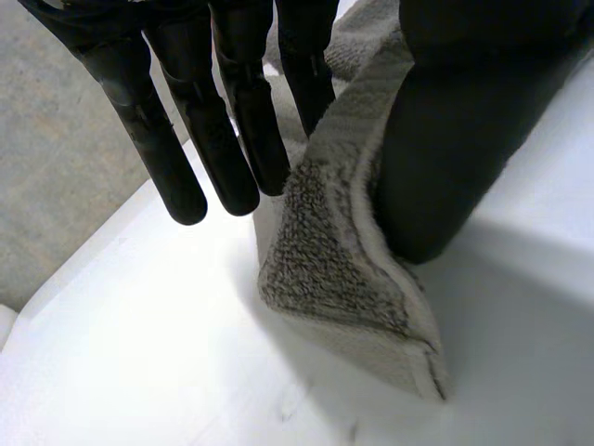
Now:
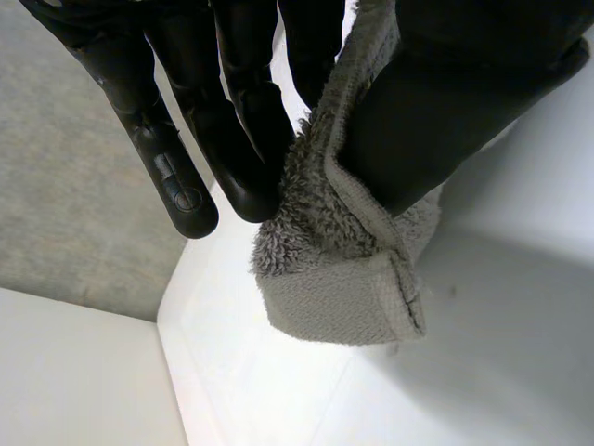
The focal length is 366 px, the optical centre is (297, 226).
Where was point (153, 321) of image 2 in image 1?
[17, 310]
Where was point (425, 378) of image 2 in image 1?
out of view
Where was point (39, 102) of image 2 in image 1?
out of view
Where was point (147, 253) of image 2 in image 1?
[41, 225]
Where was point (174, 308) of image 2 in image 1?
[42, 302]
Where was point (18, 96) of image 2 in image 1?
out of view
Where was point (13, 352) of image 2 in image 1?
out of view
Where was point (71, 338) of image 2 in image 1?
out of view
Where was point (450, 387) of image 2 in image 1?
out of view
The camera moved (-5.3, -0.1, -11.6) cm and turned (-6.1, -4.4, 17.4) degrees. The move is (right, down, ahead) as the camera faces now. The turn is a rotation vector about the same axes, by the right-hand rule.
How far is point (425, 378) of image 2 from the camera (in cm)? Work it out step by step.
In image 1: out of view, so can't triangulate
Depth by eye ≈ 22.4 cm
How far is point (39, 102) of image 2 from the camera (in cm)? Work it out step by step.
In image 1: out of view, so can't triangulate
Depth by eye ≈ 58.2 cm
